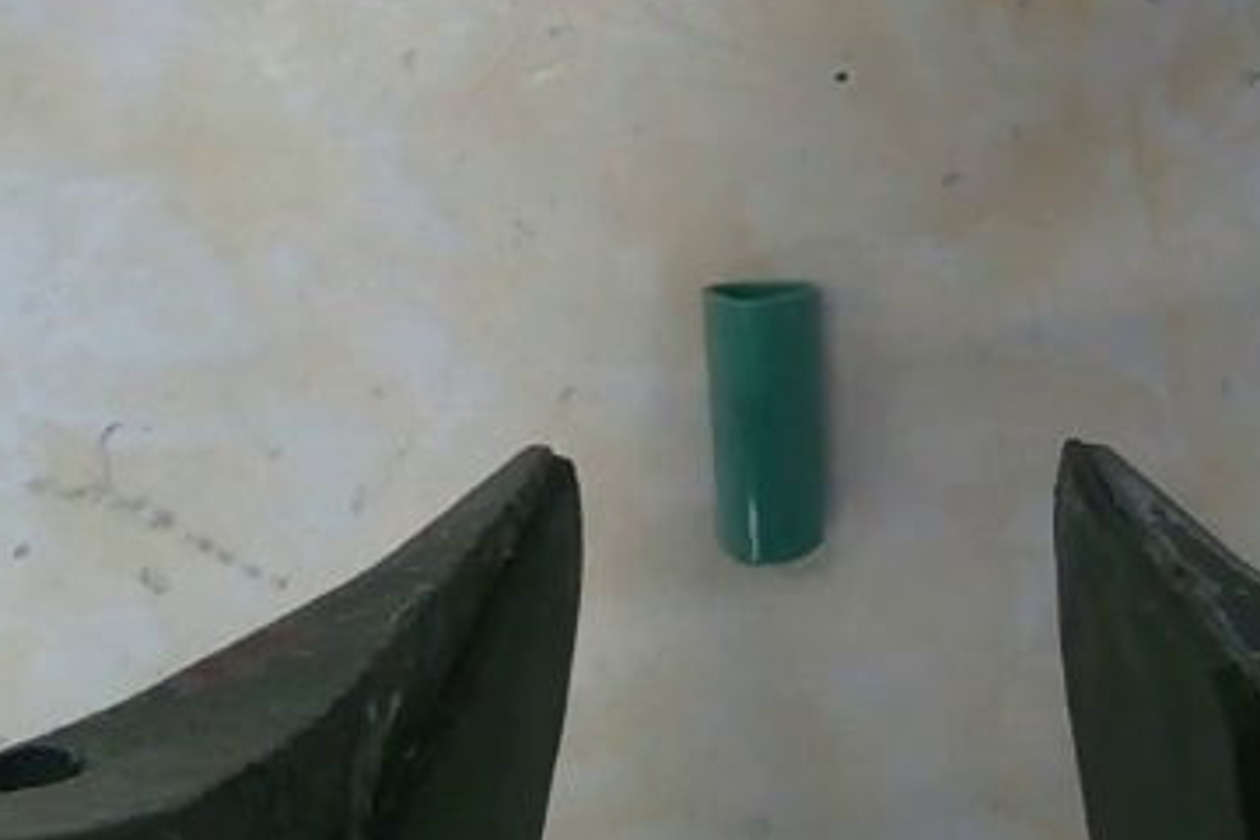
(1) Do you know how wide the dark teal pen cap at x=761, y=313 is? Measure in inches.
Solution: 0.5 in
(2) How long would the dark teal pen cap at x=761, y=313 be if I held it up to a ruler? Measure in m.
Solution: 0.031 m
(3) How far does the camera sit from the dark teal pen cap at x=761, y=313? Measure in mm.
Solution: 164 mm
